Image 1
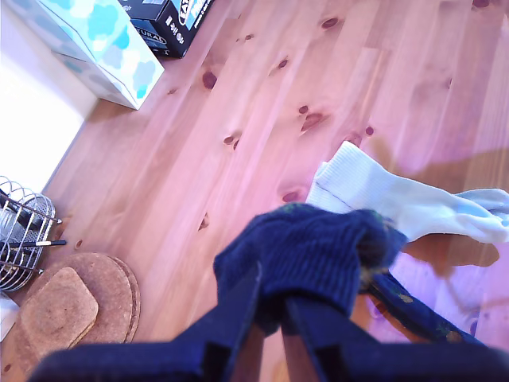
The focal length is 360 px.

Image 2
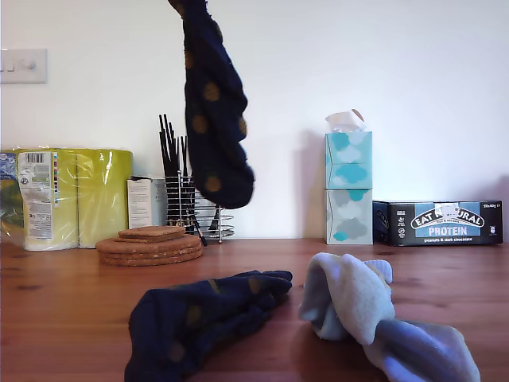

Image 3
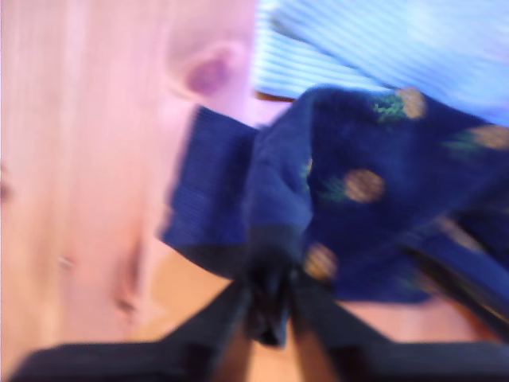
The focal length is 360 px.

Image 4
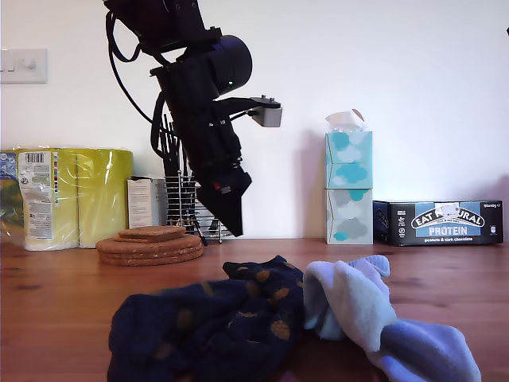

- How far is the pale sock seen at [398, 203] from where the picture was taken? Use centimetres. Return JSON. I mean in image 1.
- {"estimate_cm": 42.9}
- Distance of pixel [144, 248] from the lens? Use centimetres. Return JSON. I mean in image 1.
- {"estimate_cm": 54.9}
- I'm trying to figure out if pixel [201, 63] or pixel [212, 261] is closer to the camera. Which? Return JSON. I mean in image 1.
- {"estimate": "pixel [212, 261]"}
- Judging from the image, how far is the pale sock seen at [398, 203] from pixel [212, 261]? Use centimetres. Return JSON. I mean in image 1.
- {"estimate_cm": 26.0}
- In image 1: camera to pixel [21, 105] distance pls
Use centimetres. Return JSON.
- {"estimate_cm": 58.1}
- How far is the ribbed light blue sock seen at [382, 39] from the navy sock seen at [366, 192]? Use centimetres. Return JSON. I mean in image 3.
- {"estimate_cm": 7.9}
